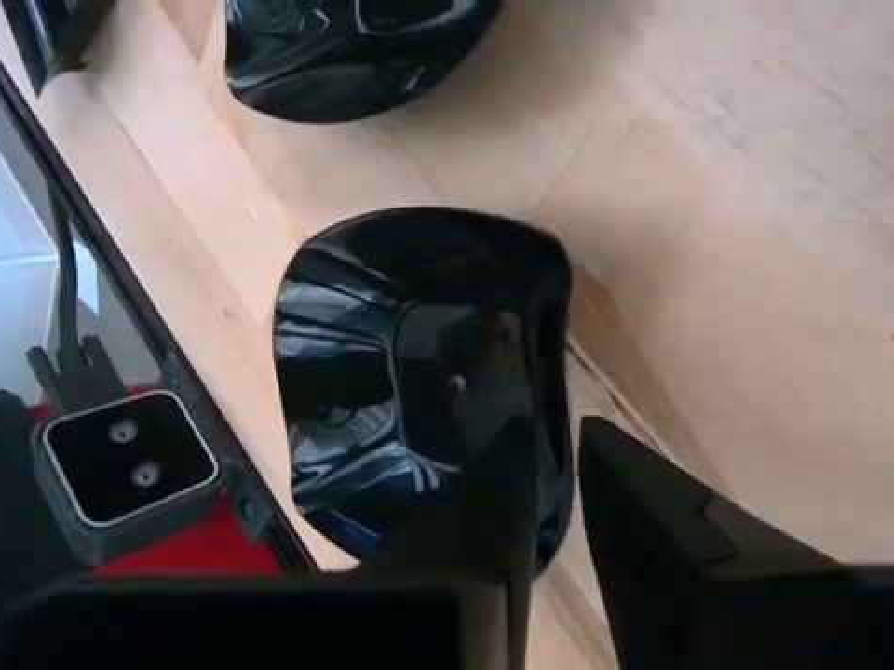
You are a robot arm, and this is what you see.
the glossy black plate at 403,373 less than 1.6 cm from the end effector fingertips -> No
